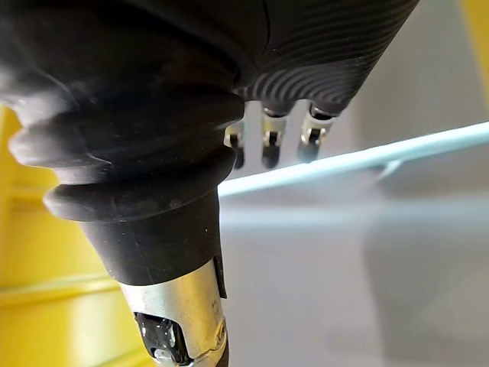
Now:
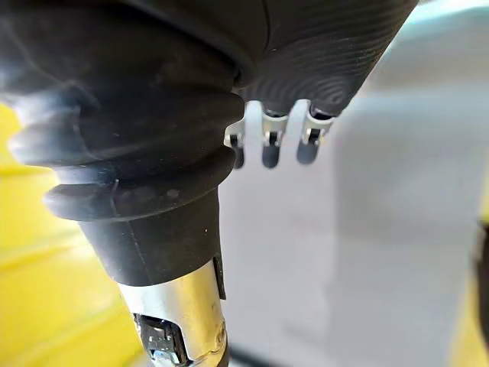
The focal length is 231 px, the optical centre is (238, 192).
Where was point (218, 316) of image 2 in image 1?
on the gripper
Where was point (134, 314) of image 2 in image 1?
on the gripper
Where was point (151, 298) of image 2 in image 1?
on the gripper
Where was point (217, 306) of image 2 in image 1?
on the gripper
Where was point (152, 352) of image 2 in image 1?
on the gripper
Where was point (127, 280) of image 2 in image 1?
on the gripper
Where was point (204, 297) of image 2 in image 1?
on the gripper
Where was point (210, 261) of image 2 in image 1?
on the gripper
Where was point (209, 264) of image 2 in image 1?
on the gripper
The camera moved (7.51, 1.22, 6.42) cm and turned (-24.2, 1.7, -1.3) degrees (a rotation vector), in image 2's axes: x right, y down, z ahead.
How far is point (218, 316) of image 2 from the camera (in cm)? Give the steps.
In image 1: it moves with the camera, so can't triangulate
Estimated depth ~ 9.2 cm
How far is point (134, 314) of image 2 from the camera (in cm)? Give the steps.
In image 1: it moves with the camera, so can't triangulate
Estimated depth ~ 8.2 cm
